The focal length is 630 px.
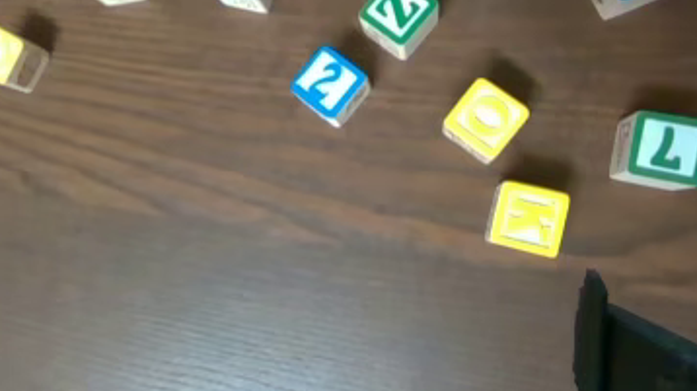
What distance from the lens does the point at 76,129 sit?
37.6 cm

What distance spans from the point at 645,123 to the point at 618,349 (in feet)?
0.81

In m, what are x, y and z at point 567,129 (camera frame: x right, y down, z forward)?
(0.110, -0.035, 0.346)

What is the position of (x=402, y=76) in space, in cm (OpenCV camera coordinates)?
(2.8, -6.6, 35.5)

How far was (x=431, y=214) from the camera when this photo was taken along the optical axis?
0.35 meters

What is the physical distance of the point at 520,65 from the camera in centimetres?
34.9

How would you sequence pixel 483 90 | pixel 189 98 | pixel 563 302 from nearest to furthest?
pixel 483 90, pixel 563 302, pixel 189 98

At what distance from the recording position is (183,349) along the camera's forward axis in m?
0.36

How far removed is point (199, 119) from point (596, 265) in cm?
22.5

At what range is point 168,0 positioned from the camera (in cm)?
37.2

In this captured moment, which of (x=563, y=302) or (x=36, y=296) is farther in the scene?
(x=36, y=296)

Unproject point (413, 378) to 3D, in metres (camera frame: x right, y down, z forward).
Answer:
(0.032, 0.094, 0.348)

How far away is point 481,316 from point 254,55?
0.620 ft

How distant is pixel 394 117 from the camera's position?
13.97 inches

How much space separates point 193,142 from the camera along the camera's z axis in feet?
1.20

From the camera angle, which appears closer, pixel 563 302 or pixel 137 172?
pixel 563 302

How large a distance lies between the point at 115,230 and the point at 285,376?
0.13 meters

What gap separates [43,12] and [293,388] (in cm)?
28.2

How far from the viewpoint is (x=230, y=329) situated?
0.36 m

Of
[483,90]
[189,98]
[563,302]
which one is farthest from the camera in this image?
[189,98]

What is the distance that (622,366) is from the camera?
9.4cm

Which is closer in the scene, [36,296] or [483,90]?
[483,90]

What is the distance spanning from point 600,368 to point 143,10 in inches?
13.76
